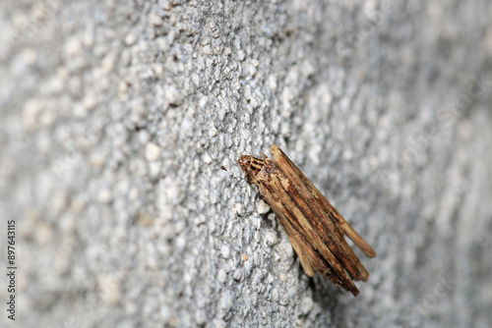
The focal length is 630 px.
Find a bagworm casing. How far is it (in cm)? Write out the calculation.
Location: (307, 220)
Opposite edges: (248, 155), (358, 293)
Apparent size = sqrt((358 - 248)^2 + (293 - 155)^2) = 176 px
Physical size: about 2.2 cm
Depth = focal length * physical size / apparent size = 630 * 2.2 / 176 = 7.9 cm
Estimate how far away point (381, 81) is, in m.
0.101
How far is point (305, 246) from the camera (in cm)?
7.9
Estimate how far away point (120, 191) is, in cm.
6.7
